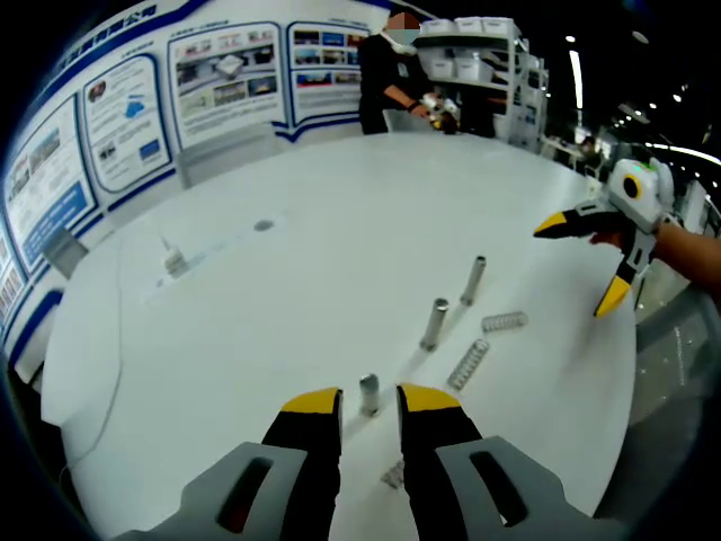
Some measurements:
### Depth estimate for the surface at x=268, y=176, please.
About 61.4 cm.

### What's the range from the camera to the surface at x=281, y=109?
That's 158.3 cm.

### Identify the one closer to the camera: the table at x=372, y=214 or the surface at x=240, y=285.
Going with the surface at x=240, y=285.

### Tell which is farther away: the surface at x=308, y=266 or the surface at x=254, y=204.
The surface at x=254, y=204, by depth.

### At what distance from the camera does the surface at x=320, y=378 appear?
18.8 cm or so.

